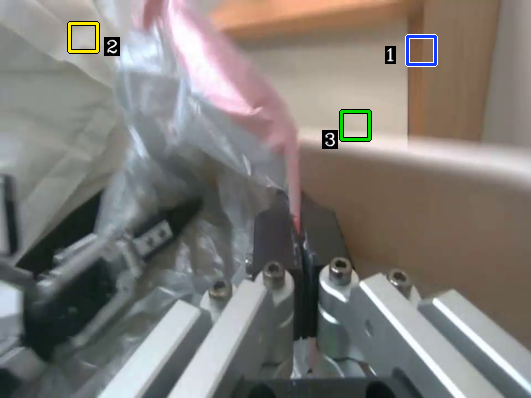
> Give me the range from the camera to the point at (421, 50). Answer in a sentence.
Its depth is about 23.3 centimetres.
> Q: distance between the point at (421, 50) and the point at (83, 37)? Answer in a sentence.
It comes to 41.6 centimetres.
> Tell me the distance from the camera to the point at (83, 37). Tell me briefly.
Maybe 36.8 centimetres.
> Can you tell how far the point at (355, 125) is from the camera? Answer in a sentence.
It's 32.3 centimetres away.
